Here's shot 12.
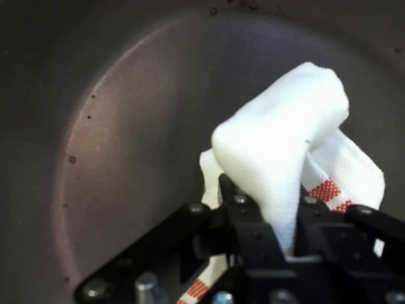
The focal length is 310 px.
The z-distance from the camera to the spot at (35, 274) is 18 centimeters.
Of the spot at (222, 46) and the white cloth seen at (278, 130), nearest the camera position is the white cloth seen at (278, 130).
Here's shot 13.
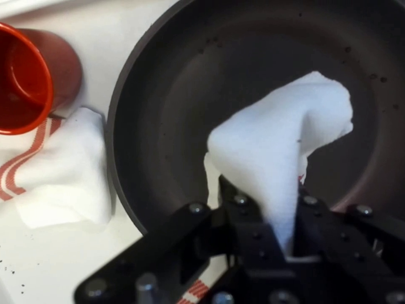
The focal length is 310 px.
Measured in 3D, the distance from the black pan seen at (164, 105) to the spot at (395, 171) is 25 centimeters.
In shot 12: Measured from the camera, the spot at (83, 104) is 18 centimeters away.
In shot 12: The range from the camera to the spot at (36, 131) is 18 centimeters.
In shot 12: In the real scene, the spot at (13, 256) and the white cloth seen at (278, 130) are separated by 16 centimeters, point to point.
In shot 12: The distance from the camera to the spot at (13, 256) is 17 centimeters.
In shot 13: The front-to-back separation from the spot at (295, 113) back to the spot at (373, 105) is 18 centimeters.
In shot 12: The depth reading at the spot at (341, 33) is 18 centimeters.
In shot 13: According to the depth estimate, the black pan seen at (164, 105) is 33 centimeters from the camera.
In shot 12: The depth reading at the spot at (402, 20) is 17 centimeters.
